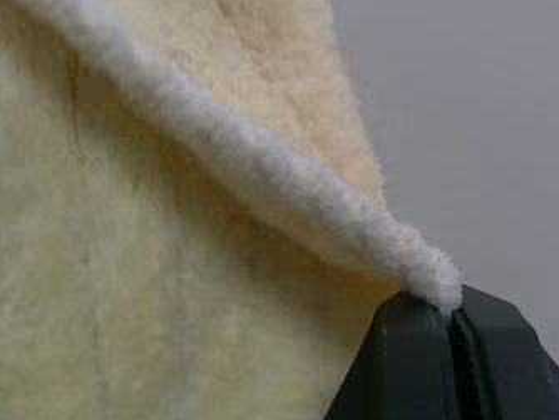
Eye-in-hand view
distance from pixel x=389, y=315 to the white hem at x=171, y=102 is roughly 3.6 cm
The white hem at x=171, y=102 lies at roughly 8.2 cm from the camera.
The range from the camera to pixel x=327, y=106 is 10.3 cm.
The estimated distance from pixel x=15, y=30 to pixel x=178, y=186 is 2.5 cm.
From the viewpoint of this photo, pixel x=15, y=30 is 7.9 cm away.
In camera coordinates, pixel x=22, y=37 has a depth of 8.0 cm.
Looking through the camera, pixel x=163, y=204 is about 8.6 cm away.
